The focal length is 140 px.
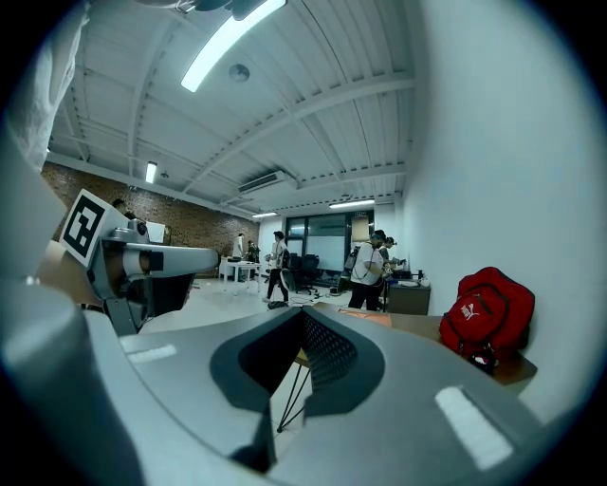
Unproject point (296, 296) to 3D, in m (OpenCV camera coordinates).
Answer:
(-0.194, 1.369, 3.318)

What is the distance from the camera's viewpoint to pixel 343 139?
2002mm

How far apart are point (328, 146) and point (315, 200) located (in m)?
2.40

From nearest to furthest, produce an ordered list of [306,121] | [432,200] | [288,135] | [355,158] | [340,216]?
1. [432,200]
2. [306,121]
3. [288,135]
4. [355,158]
5. [340,216]

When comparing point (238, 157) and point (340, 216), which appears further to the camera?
point (340, 216)

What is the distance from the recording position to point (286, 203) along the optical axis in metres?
4.97

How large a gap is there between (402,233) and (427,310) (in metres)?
2.46

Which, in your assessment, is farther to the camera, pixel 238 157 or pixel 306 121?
pixel 238 157

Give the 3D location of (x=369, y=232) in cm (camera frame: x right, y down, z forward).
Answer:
(199.9, -23.8, 419.3)

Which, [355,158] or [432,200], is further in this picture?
[355,158]

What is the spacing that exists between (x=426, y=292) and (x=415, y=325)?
1.07m

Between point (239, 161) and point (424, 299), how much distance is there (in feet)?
12.73

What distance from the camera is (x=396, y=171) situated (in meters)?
2.35

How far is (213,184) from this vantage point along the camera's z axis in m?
3.60

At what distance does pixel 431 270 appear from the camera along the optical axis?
1318 mm

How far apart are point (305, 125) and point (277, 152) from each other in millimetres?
849

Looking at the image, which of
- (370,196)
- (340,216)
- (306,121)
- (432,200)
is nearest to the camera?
(432,200)

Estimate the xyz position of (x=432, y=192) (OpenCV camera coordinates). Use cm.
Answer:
(138.3, -51.3, 119.8)

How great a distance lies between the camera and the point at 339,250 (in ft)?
15.33

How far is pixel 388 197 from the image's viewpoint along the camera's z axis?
369.5 centimetres

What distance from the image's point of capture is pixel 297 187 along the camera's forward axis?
11.205ft

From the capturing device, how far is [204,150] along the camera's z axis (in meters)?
2.22

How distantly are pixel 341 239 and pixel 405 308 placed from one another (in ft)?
11.14
